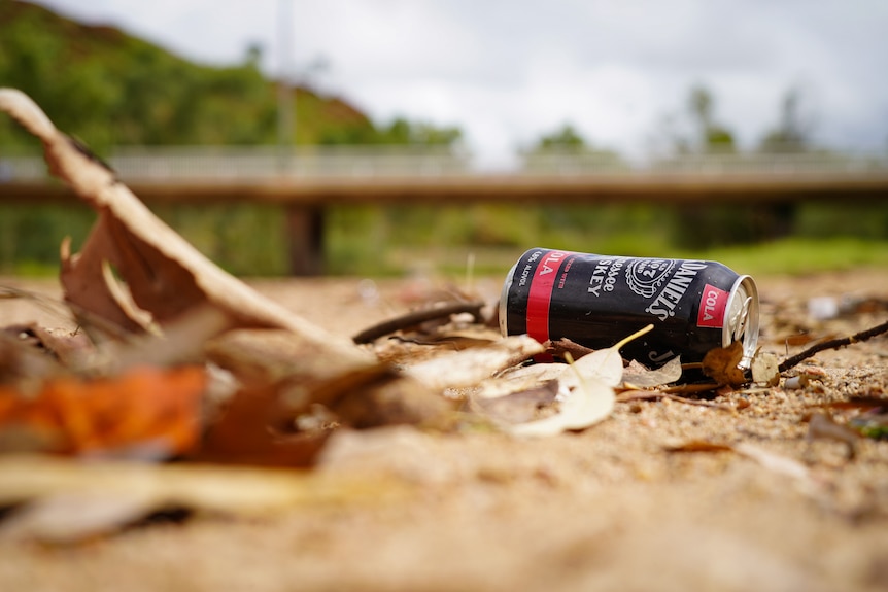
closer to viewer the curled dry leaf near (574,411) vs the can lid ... the curled dry leaf
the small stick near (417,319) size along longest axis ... 7.7 cm
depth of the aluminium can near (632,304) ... 51.7 cm
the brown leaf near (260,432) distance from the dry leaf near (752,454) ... 17.8 cm
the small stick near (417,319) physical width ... 0.7 cm
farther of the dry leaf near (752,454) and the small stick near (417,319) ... the small stick
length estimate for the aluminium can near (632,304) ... 12.5 cm
